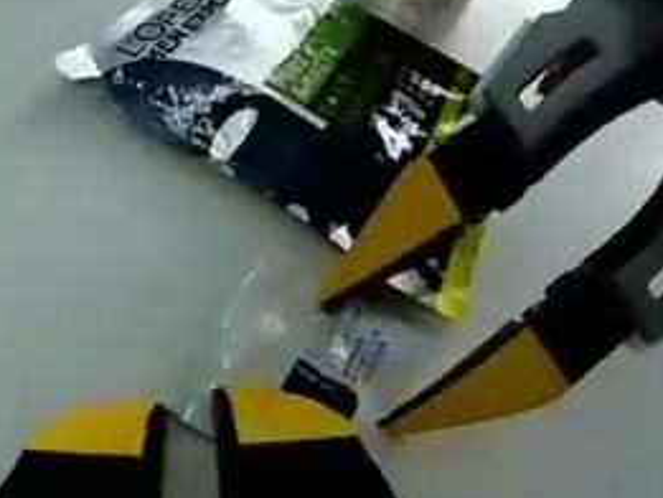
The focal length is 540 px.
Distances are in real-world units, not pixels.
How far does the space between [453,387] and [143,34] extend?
0.526 ft

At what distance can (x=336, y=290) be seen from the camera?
0.491 feet

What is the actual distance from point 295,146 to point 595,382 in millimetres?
141

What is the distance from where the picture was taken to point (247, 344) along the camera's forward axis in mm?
144

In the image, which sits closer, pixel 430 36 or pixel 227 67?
pixel 227 67

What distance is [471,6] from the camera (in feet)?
0.884

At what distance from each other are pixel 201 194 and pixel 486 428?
0.116 meters

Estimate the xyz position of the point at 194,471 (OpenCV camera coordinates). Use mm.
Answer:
(-31, 57, 124)

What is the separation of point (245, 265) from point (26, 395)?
0.233 feet

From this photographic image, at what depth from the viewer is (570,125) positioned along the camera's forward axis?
0.127 metres

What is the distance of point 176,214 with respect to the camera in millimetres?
155

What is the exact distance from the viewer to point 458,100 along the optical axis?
0.716ft

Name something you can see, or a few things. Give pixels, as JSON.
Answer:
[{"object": "small clear plastic sachet", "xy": [316, 344]}]

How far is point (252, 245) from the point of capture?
15.9 centimetres

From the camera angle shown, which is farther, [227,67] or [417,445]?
[227,67]

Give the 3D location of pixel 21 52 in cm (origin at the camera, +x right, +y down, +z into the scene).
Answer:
(-11.1, -7.0, 16.1)

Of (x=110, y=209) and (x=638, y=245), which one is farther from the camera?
(x=110, y=209)

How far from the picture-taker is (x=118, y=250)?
143 millimetres
